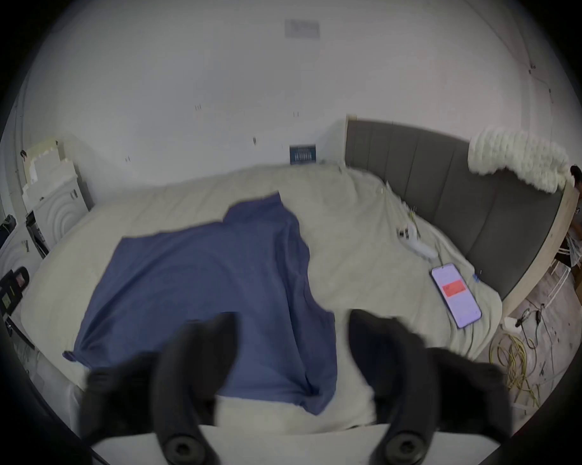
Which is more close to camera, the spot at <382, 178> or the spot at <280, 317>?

the spot at <280, 317>

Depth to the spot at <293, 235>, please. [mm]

456 millimetres

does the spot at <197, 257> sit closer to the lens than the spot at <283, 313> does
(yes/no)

no

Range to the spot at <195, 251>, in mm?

437 millimetres

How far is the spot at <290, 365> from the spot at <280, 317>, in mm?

86 millimetres

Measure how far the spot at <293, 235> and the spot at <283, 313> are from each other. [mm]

212 millimetres

